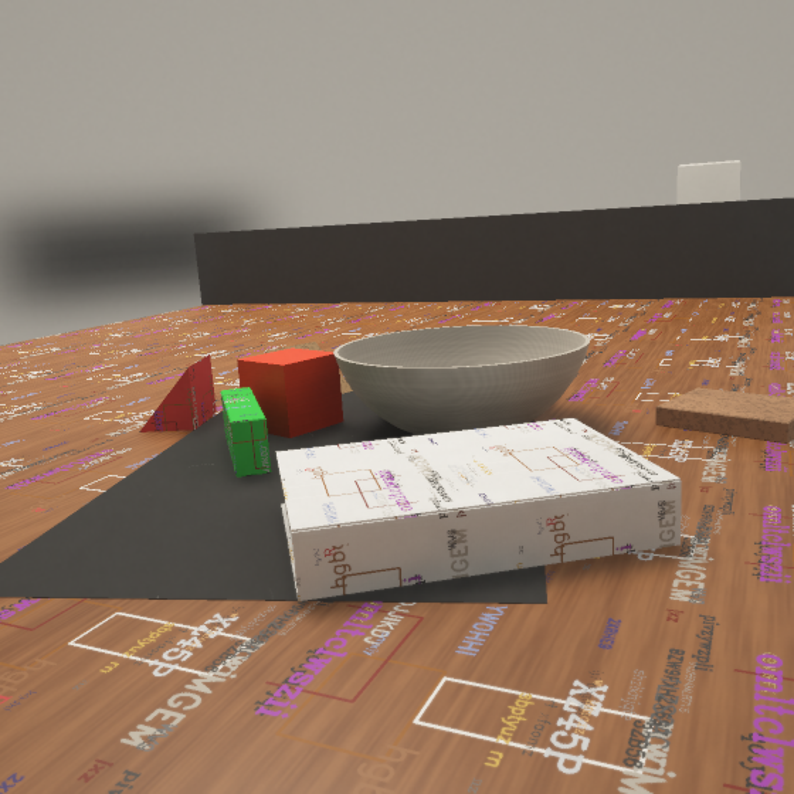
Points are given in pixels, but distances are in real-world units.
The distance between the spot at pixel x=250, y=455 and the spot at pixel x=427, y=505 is 0.19 m.
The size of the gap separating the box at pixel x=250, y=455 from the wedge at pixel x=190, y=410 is 0.04 m.
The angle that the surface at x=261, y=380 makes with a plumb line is 0 deg.
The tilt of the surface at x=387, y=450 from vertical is 90 deg.
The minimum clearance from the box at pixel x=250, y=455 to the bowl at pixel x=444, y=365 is 0.06 m.
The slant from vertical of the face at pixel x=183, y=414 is 0 deg.
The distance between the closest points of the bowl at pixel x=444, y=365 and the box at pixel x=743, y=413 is 0.06 m.
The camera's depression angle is 13 deg.
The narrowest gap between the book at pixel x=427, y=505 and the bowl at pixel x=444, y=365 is 0.04 m.
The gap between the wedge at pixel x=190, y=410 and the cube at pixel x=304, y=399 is 0.04 m.
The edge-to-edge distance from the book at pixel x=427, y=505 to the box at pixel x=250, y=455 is 0.06 m.
